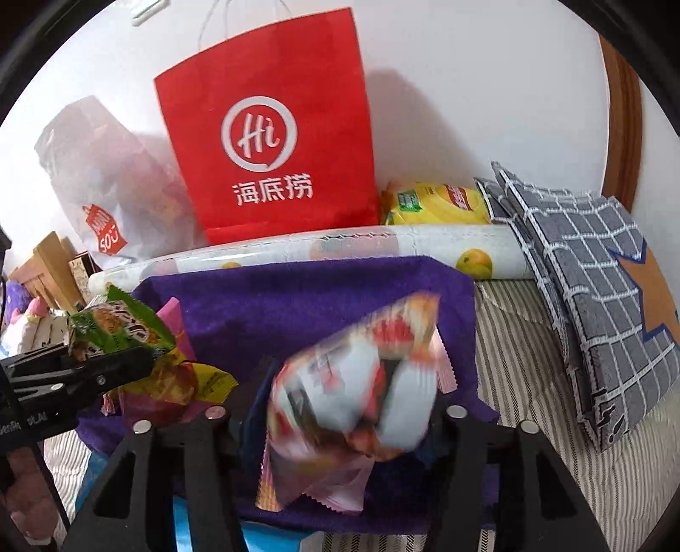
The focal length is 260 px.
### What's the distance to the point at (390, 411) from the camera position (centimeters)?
7.6

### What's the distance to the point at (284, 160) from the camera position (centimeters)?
23.6

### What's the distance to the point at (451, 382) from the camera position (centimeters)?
13.9

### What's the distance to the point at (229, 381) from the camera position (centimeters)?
17.8

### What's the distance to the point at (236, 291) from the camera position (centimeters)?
25.7

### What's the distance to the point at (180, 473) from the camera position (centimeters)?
6.4

